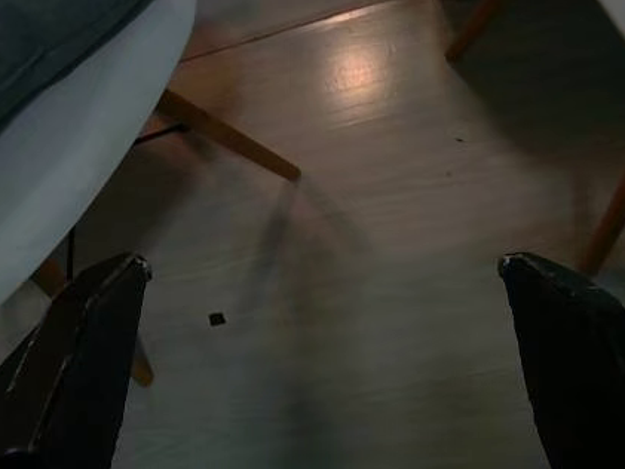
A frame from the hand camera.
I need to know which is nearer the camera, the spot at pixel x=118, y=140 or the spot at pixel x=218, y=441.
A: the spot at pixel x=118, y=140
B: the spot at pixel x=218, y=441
A: the spot at pixel x=118, y=140
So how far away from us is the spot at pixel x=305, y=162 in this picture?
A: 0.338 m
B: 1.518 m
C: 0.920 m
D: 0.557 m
C: 0.920 m
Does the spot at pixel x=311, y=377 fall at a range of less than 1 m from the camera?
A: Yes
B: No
A: Yes
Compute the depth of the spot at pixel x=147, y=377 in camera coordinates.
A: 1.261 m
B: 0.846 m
B: 0.846 m
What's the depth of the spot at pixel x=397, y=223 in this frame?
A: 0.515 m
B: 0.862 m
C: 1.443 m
B: 0.862 m
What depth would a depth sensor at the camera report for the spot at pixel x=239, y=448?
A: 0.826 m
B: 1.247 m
A: 0.826 m
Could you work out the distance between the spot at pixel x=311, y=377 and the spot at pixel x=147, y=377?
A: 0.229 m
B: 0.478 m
A: 0.229 m
